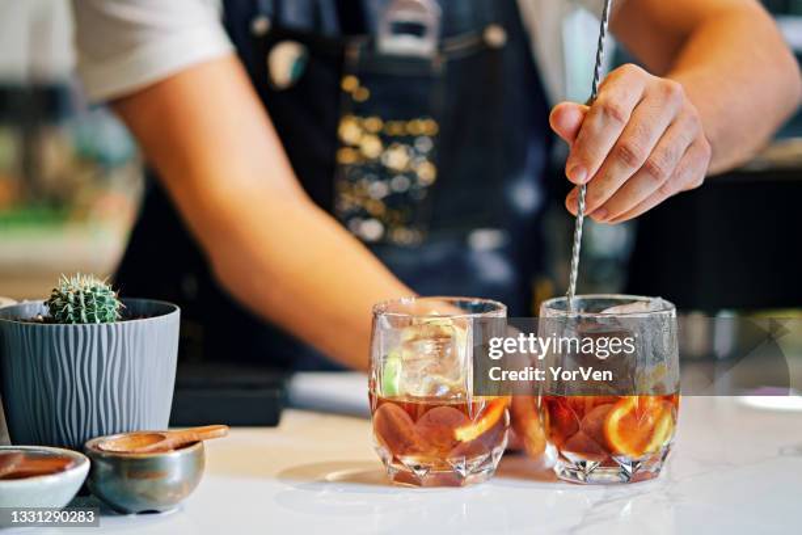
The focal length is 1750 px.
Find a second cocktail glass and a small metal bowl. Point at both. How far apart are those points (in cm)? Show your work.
Second cocktail glass: pixel (434, 391), depth ≈ 91.3 cm
Small metal bowl: pixel (143, 476), depth ≈ 87.2 cm
Offset across the image ≈ 15.1 cm
Depth offset = 91.3 − 87.2 = 4.1 cm
Straight-line distance = √(offset across the image² + depth offset²) = √(15.1² + 4.1²) = 15.6 cm
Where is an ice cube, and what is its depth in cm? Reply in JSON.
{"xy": [434, 359], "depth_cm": 91.6}
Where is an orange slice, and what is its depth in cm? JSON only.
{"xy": [638, 425], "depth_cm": 91.2}
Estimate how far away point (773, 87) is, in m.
1.163
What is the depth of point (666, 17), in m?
1.246
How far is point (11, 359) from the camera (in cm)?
90.6
